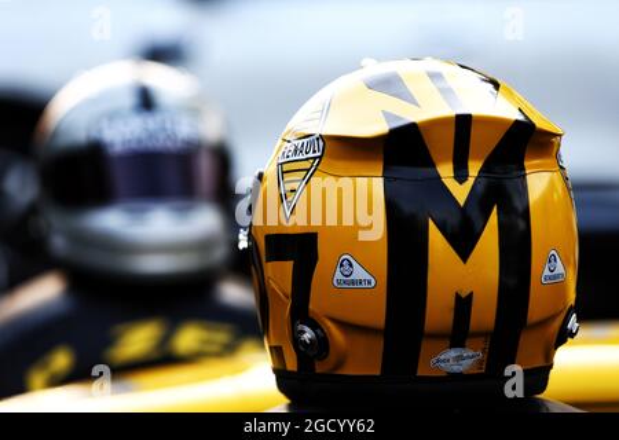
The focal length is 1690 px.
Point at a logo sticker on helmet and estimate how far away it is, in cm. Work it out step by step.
Position in the image: (300, 157)
Edges: (286, 217), (326, 99)
Size in the image = sqrt((326 - 286)**2 + (217 - 99)**2) = 125 px
True size ~ 9.2 cm
Distance from the camera = focal length * true size / size in the image = 1690 * 9.2 / 125 = 124.4 cm
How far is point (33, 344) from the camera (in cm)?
213.6
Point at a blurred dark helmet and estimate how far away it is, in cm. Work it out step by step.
Position in the image: (135, 173)
Edges: (107, 66), (160, 281)
Size in the image = sqrt((160 - 107)**2 + (281 - 66)**2) = 221 px
True size ~ 29.6 cm
Distance from the camera = focal length * true size / size in the image = 1690 * 29.6 / 221 = 226.4 cm
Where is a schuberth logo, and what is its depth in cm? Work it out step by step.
Position in the image: (351, 274)
Edges: (336, 266), (374, 286)
Size in the image = sqrt((374 - 336)**2 + (286 - 266)**2) = 43 px
True size ~ 3.1 cm
Distance from the camera = focal length * true size / size in the image = 1690 * 3.1 / 43 = 121.8 cm
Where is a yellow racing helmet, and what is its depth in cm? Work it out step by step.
Position in the image: (413, 238)
Edges: (366, 400), (462, 68)
Size in the image = sqrt((462 - 366)**2 + (400 - 68)**2) = 346 px
True size ~ 25.0 cm
Distance from the camera = focal length * true size / size in the image = 1690 * 25.0 / 346 = 122.1 cm
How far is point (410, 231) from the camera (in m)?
1.193
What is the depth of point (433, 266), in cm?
119.5
